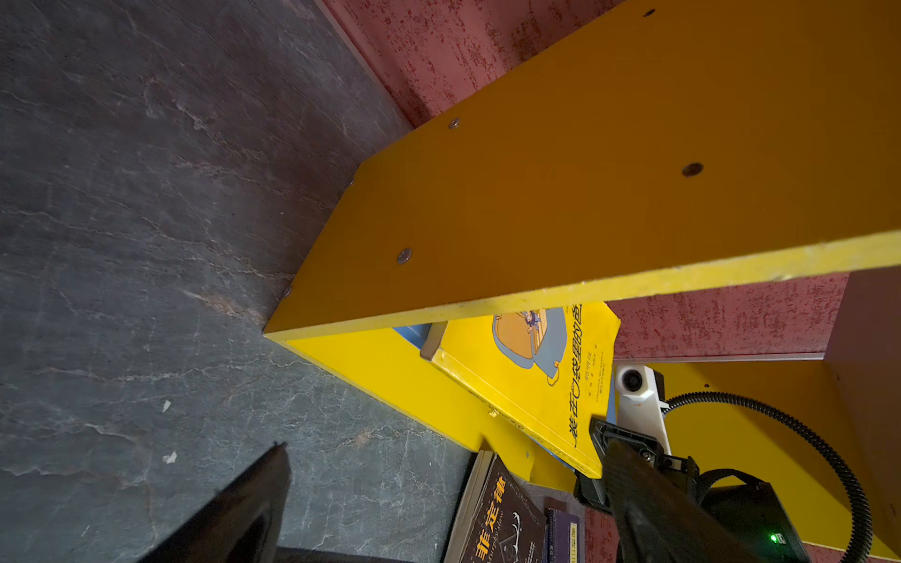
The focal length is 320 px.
Prompt: If the items were listed from top to bottom as they appear in the image, would the yellow book located at (533,360) come before the black book located at (499,522)?
Response: yes

Prompt: With a depth crop keeping only points closer than some threshold, which of the yellow book located at (533,360) or the black book located at (499,522) could be kept while the other is removed?
Response: the yellow book

